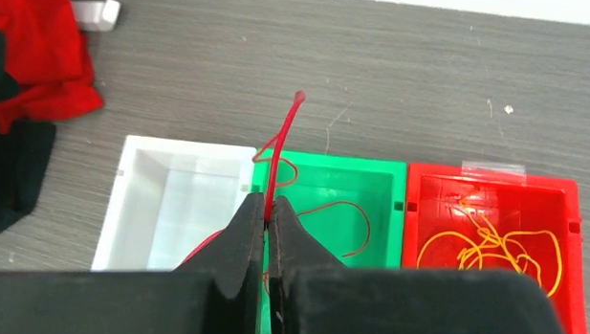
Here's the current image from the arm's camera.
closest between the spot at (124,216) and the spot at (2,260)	the spot at (124,216)
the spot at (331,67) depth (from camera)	44 centimeters
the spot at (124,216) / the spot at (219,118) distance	15 centimeters
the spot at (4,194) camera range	42 centimeters
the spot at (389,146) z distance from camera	41 centimeters
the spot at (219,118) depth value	44 centimeters
